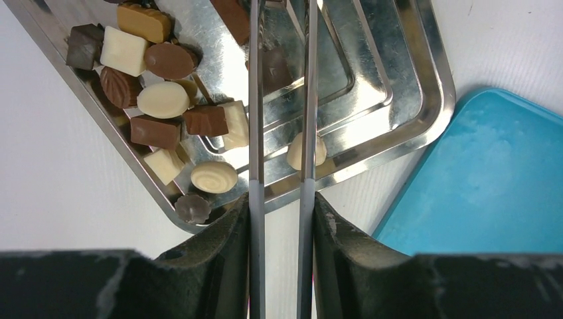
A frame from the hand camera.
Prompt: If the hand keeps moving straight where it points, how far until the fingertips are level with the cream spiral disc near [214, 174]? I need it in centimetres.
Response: 6.3 cm

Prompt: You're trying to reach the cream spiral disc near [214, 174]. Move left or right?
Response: left

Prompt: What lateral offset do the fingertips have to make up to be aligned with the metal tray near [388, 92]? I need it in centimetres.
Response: 8.2 cm right

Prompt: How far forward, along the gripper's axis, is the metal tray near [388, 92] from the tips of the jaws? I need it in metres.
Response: 0.101 m

